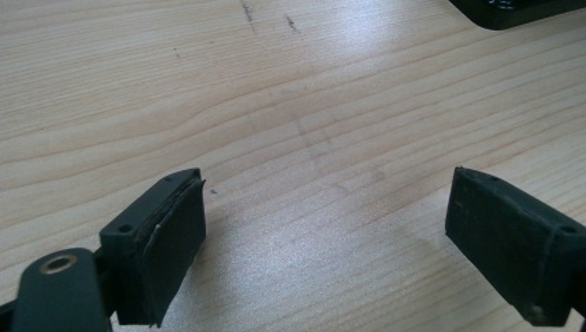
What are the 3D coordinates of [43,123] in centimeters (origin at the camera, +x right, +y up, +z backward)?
(-11.1, 1.9, -13.2)

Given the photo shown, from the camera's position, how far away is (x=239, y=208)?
0.375 ft

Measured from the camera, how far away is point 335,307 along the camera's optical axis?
9.7 cm

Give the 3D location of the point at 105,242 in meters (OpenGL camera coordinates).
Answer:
(-0.038, -0.016, -0.061)

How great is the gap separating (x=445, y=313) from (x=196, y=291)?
8.2 cm

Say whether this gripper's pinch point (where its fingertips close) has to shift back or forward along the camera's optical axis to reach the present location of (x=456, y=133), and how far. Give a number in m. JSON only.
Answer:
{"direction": "forward", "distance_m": 0.019}

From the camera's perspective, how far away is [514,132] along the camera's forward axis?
0.437 ft

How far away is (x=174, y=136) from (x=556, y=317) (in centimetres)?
13.3

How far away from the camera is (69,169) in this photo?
121 millimetres

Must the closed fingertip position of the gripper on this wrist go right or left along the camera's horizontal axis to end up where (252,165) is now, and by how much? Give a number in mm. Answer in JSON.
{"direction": "left", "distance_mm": 26}

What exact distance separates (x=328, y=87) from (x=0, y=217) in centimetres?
14.2

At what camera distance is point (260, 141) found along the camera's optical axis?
129 millimetres

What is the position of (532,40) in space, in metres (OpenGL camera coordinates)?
(0.133, 0.070, -0.165)

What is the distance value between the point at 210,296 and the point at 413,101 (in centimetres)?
12.0

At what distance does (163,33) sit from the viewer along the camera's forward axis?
16.4 cm

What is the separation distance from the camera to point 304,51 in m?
0.158

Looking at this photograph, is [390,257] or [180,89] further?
[180,89]

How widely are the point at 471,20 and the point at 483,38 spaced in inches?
0.59

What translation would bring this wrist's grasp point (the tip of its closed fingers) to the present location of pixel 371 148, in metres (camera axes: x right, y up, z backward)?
(0.024, 0.015, -0.015)

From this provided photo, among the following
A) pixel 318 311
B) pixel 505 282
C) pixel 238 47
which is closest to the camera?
pixel 505 282

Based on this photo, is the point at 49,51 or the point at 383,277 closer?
the point at 383,277

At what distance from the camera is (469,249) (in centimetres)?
8.2

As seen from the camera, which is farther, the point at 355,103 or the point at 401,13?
the point at 401,13

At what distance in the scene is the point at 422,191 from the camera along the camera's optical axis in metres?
0.118

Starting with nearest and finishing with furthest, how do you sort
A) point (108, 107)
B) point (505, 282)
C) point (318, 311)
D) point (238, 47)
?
point (505, 282), point (318, 311), point (108, 107), point (238, 47)

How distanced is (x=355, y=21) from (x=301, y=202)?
0.117 m

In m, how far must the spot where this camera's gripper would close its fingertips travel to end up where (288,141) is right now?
0.027
